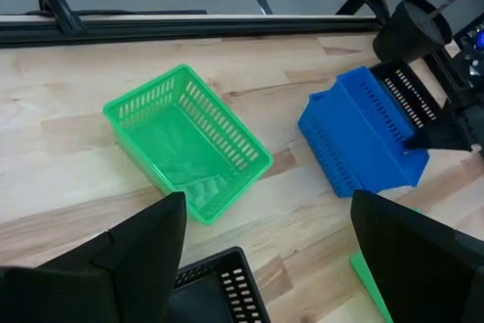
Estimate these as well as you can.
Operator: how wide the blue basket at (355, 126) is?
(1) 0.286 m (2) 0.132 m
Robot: (2)
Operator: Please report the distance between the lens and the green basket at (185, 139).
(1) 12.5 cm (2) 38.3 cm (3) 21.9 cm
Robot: (2)
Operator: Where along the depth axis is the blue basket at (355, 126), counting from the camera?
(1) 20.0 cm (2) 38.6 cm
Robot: (2)
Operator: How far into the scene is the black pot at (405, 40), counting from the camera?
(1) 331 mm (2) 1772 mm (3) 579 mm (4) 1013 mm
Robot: (3)
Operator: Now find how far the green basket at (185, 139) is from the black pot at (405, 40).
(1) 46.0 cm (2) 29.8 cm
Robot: (1)
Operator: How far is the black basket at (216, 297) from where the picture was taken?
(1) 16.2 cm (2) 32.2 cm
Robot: (2)
